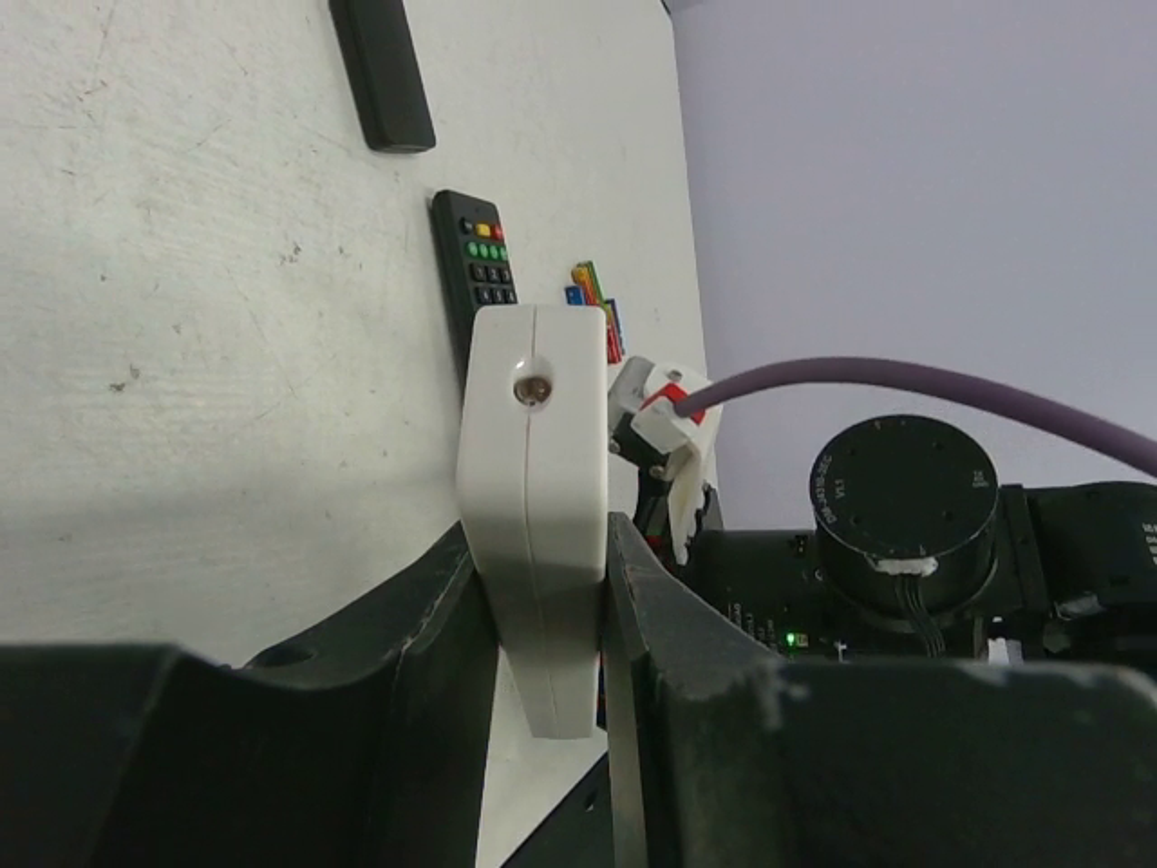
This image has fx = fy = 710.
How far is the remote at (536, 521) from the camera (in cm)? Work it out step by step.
Physical span: about 2.0 cm
Opposite edges: (461, 521), (606, 521)
Span in pixels = 606 - 461 = 145 px
Distance from the camera = focal length * physical span / span in pixels = 710 * 2.0 / 145 = 9.8 cm
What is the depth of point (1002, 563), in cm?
25.2
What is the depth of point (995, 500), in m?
0.210
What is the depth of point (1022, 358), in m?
0.715
